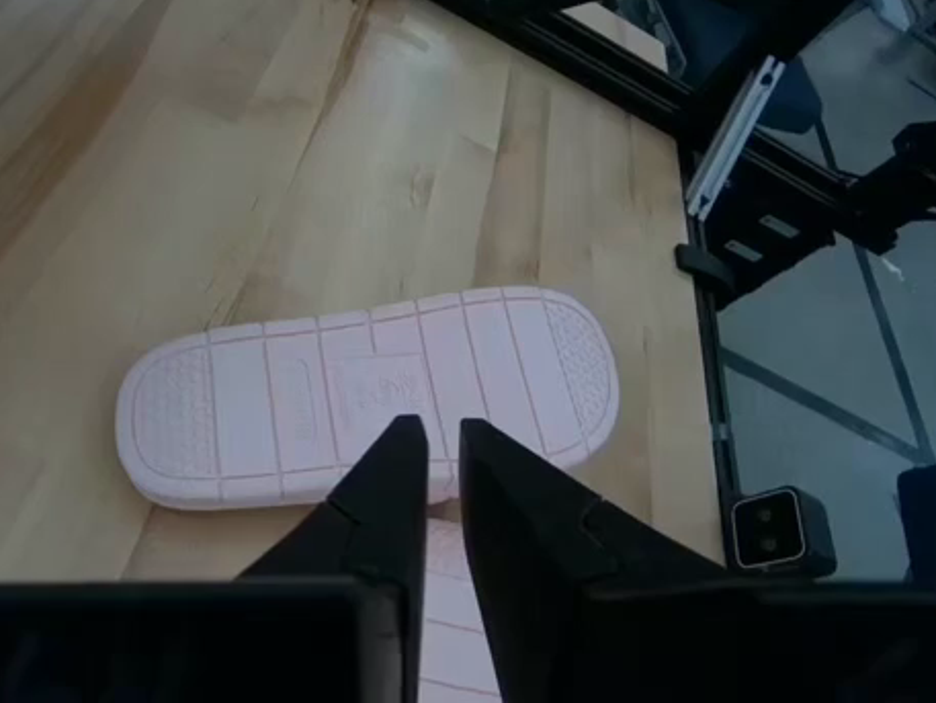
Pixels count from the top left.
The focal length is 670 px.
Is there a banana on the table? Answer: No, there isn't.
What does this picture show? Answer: A black gripper reaches over a wooden table where two pale pink slides lie, one in full view with its sole facing up and the other partly hidden by the gripper.
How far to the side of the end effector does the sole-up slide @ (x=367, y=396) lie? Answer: left 1.7 centimetres
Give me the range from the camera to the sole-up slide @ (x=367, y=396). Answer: 30.2 centimetres
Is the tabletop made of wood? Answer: Yes, the tabletop is light-coloured wood.
